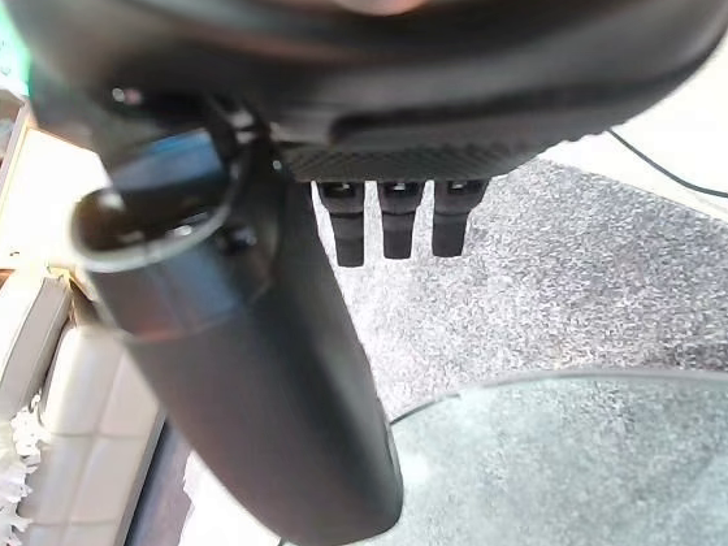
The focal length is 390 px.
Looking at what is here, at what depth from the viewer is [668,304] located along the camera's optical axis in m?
0.358

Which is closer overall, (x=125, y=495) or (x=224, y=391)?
(x=224, y=391)

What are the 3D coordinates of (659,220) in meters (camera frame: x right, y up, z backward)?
(0.282, 0.050, -0.382)

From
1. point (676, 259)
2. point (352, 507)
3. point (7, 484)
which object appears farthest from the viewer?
point (7, 484)

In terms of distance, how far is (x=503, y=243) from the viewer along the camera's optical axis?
49.4cm

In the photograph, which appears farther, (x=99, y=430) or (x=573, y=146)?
(x=99, y=430)

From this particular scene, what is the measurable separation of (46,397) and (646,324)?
3.413ft

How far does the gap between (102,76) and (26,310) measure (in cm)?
100.4

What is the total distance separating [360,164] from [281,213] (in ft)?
0.051

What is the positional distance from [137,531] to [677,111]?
1.250m

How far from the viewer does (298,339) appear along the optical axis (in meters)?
0.064

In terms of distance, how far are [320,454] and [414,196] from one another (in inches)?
3.49

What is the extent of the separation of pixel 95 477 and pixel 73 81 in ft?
3.466

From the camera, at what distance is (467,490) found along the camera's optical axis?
0.918 ft

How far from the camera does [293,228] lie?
6.4cm

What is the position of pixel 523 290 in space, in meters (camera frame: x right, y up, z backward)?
(0.185, -0.021, -0.460)

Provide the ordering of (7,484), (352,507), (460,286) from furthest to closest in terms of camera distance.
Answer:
(7,484)
(460,286)
(352,507)

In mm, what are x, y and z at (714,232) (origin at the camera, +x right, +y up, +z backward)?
(307, 36, -350)

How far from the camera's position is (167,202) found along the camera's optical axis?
0.176 feet

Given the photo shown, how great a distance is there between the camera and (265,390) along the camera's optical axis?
0.064 metres

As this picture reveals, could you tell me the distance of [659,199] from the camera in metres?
0.387

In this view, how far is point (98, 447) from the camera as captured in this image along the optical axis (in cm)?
82.7

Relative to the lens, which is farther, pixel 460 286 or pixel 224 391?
pixel 460 286
